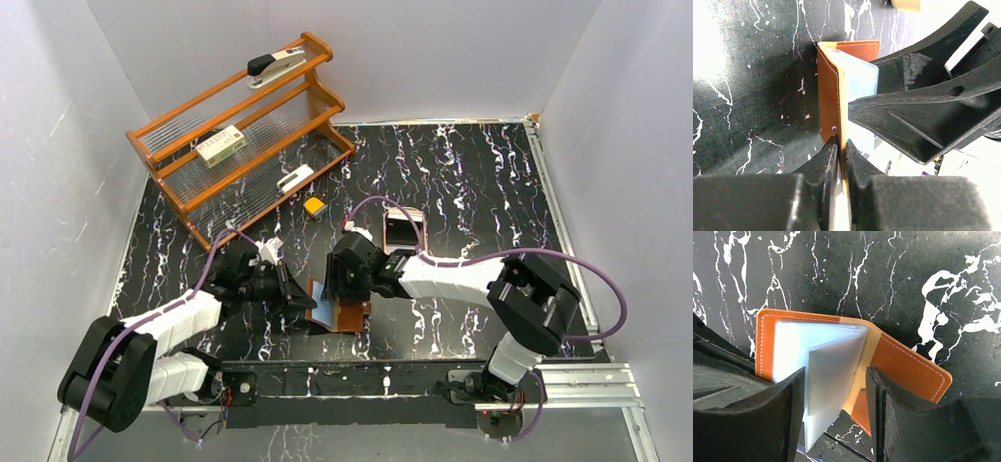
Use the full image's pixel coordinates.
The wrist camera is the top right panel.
Question: Would you say the card holder at (830, 96) is less than 0.021 m from the gripper's fingertips? Return a boolean.
Answer: False

